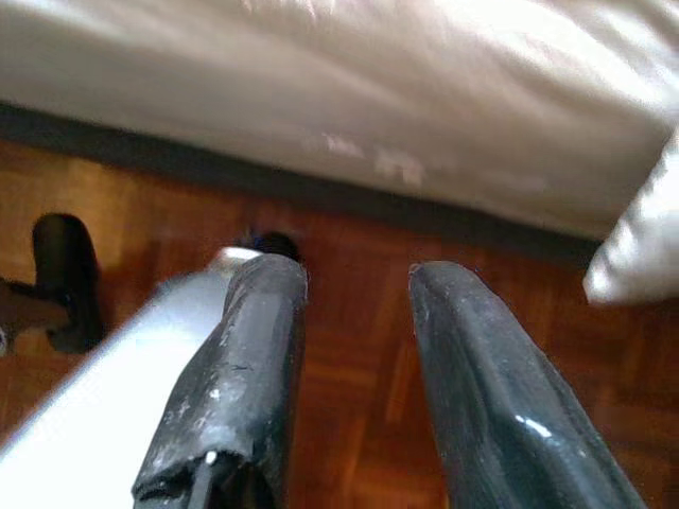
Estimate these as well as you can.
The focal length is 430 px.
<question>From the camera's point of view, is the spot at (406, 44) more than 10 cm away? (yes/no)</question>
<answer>Yes.</answer>
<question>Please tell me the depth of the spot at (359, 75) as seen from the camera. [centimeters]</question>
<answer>Roughly 21.5 cm from the viewpoint.</answer>
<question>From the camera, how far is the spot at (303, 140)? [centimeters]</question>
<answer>I'd estimate 28.1 cm.</answer>
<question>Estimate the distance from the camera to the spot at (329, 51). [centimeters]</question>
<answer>Roughly 20.9 cm from the viewpoint.</answer>
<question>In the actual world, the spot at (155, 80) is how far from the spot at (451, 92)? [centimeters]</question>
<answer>~16.2 cm</answer>
